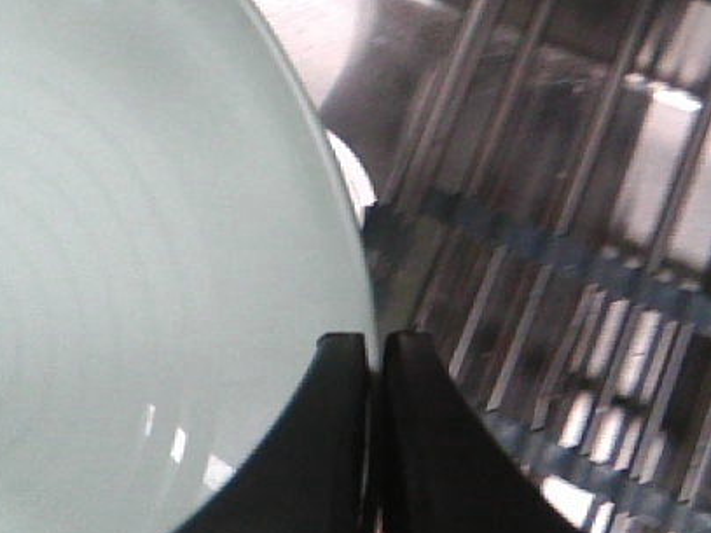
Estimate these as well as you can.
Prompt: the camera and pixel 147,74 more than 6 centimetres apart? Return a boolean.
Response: true

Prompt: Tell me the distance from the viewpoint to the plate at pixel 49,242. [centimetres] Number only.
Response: 15.9

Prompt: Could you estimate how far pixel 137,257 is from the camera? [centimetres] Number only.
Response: 15.5

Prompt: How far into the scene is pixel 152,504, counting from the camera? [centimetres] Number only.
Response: 15.5

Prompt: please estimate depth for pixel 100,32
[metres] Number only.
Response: 0.151

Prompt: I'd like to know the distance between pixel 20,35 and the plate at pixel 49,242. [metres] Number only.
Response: 0.039

